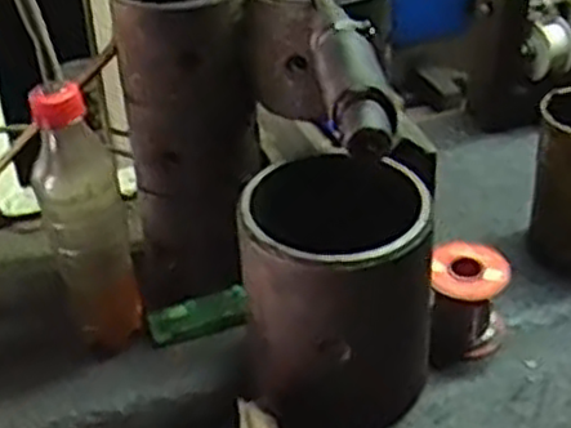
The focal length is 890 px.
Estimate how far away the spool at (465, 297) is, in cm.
56.6
